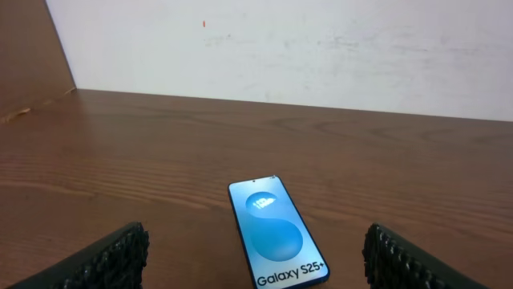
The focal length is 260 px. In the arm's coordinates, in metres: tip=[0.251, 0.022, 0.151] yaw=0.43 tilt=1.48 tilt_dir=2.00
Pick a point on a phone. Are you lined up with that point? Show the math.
Phone: pixel (275, 233)
Going straight down, the gripper lands: below the image
Offset right in the image ≈ 0.025 m
Offset up in the image ≈ 0.131 m
Image right, in the arm's axes = (cos(yaw), sin(yaw)) = (cos(0.43), sin(0.43)) = (0.909, 0.417)
Image up, in the arm's axes = (-sin(yaw), cos(yaw)) = (-0.417, 0.909)
Move = offset right · image right + offset up · image up = 0.025 · (0.909, 0.417) + 0.131 · (-0.417, 0.909) = (-0.032, 0.130) m
Target = tip + move = (0.251, 0.022) + (-0.032, 0.130) = (0.219, 0.152) m
Distance to move = √((-0.032)² + 0.130²) = 0.134 m
Lined up (within 0.02 m)? 0.134 ≥ 0.02, so no
